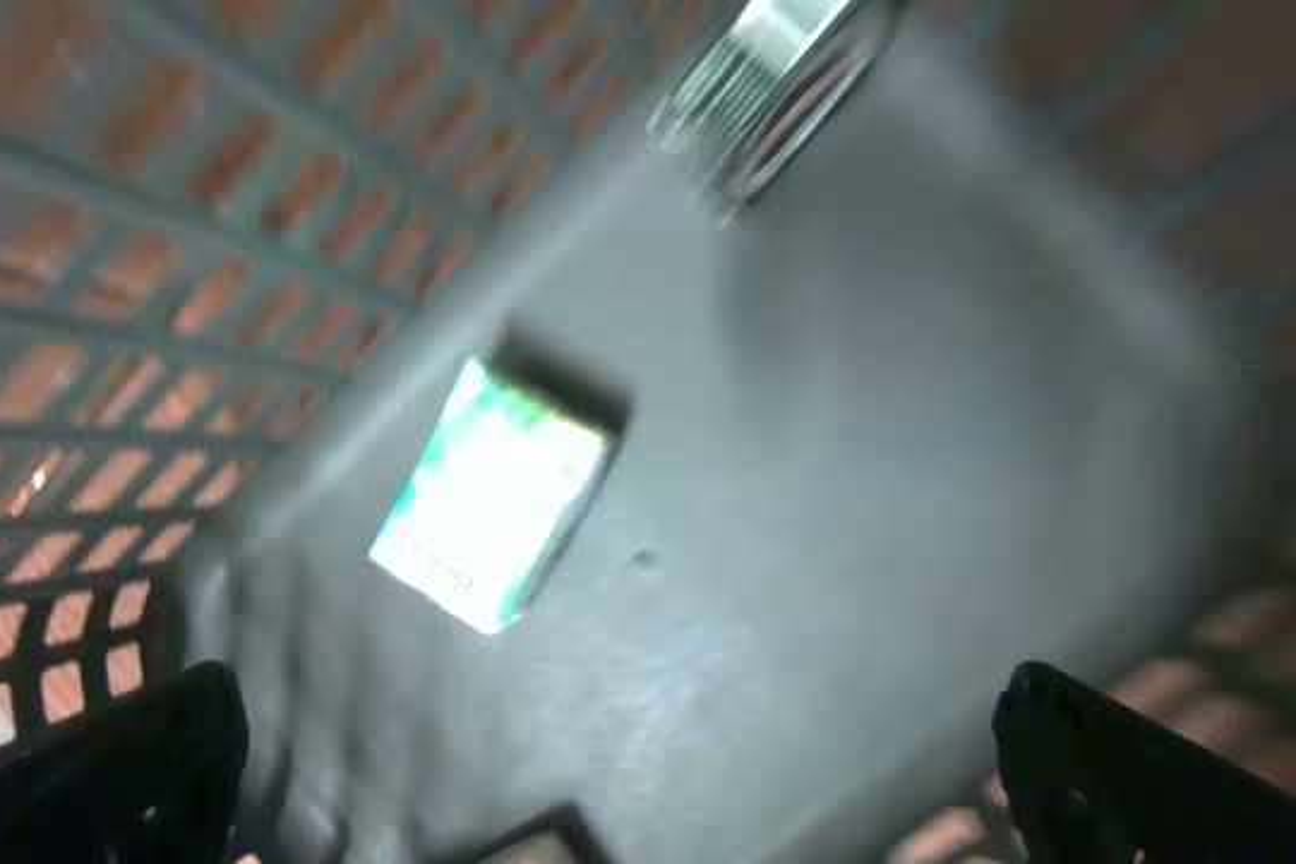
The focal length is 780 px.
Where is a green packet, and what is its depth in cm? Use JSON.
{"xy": [514, 459], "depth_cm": 24.8}
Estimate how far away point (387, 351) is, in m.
0.273
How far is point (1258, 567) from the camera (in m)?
0.213
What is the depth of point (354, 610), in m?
0.291
